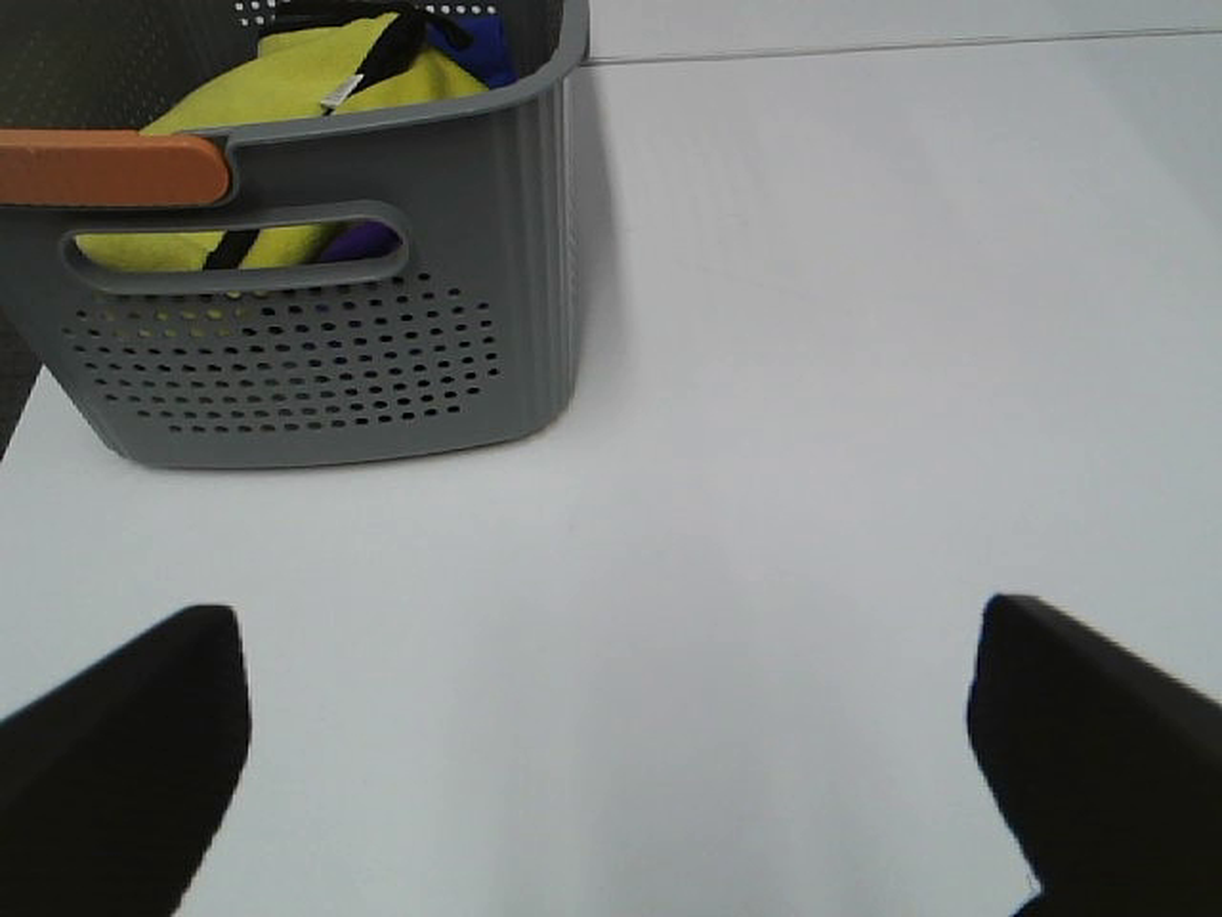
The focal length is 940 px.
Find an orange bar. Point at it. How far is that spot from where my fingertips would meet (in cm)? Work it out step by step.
Where the fingertips would meet: pixel (606, 664), depth ≈ 12.1 cm
Orange bar: pixel (113, 167), depth ≈ 28.4 cm
Forward = object depth - fingertip depth = 28.4 - 12.1 = 16.3 cm
Right of the fingertips ≈ -14.8 cm
Down from the fingertips ≈ -10.6 cm
Total distance = √(forward² + right² + down²) = √(16.3² + (-14.8)² + (-10.6)²) = 24.4 cm
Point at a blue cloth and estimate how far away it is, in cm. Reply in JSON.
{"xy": [487, 44], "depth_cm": 56.3}
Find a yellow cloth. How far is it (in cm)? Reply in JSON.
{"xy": [325, 86], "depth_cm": 45.5}
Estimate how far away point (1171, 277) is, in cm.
49.9
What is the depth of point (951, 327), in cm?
47.8
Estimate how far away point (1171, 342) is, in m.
0.47
